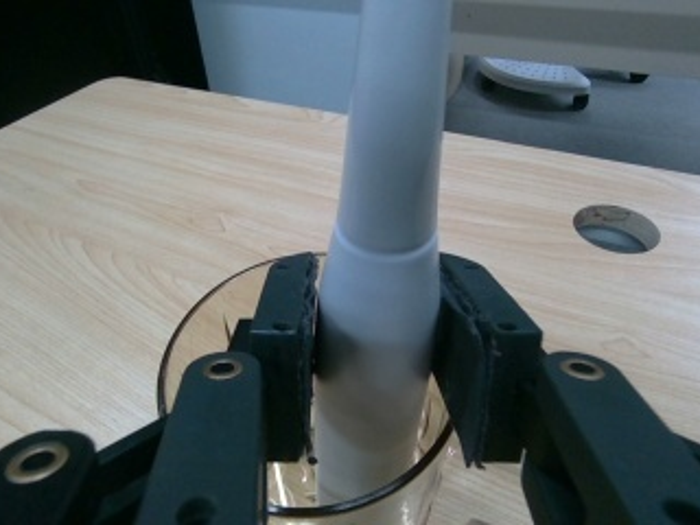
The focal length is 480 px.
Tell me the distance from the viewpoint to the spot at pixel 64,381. About 24 cm
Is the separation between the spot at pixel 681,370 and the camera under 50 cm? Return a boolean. True
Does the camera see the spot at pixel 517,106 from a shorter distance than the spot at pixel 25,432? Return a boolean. False
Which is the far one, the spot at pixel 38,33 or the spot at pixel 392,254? The spot at pixel 38,33
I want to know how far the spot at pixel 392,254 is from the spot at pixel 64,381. About 23 cm
